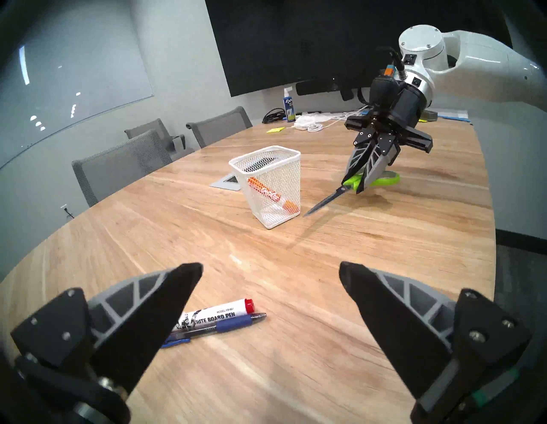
[INFO] the point at (347, 400) observed depth: 5 inches
[INFO] range offset the point at (262, 157) behind the point at (234, 272): 4 inches
[INFO] the point at (166, 240) camera depth: 15 inches
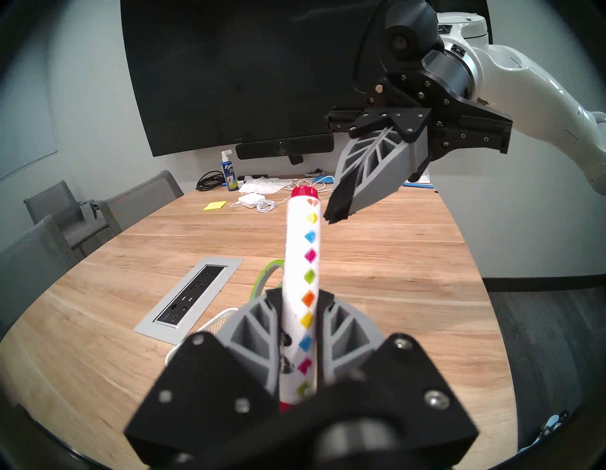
[INFO] the point at (329, 12) observed depth: 28 inches
[INFO] range offset the point at (440, 188) behind the point at (172, 334): 27 inches
[INFO] the point at (516, 146) camera depth: 34 inches
